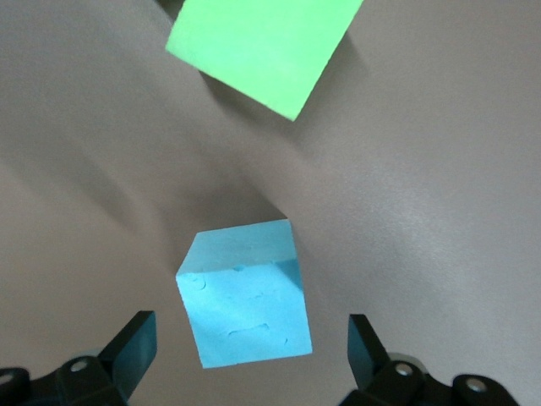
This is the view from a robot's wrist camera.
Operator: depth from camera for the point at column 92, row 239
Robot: about 0.217 m
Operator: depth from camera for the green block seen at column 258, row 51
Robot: about 0.129 m
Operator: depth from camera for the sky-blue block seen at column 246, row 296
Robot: about 0.166 m
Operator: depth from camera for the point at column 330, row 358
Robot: about 0.251 m
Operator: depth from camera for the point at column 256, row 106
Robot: about 0.192 m
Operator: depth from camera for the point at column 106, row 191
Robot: about 0.207 m
